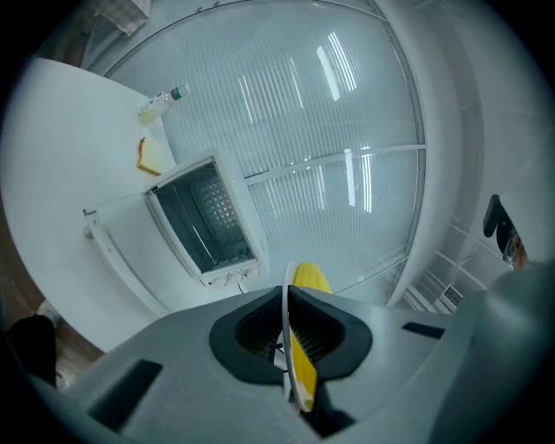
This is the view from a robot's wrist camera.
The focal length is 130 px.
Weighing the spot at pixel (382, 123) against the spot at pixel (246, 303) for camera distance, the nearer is the spot at pixel (246, 303).
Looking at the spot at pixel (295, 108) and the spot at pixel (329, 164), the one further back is the spot at pixel (329, 164).
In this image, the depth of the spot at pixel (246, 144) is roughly 20 inches.
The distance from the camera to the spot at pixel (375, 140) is 22 inches.
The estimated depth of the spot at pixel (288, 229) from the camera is 28 inches.
